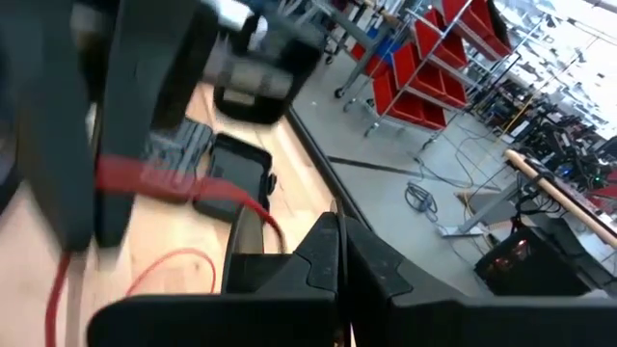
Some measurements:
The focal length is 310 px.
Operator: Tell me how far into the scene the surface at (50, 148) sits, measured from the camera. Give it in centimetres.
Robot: The distance from the camera to the surface at (50, 148) is 7 centimeters.
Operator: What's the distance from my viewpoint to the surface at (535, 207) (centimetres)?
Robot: From where the picture was taken, the surface at (535, 207) is about 218 centimeters away.
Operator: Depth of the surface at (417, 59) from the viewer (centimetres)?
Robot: The camera is separated from the surface at (417, 59) by 286 centimeters.
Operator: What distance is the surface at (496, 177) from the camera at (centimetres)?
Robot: Along the camera's viewing axis, the surface at (496, 177) is 409 centimeters out.
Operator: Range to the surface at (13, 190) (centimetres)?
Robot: The depth of the surface at (13, 190) is 26 centimeters.
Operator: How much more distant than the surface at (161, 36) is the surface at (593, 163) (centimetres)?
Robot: The additional distance from the camera to the surface at (593, 163), beyond the surface at (161, 36), is 207 centimeters.
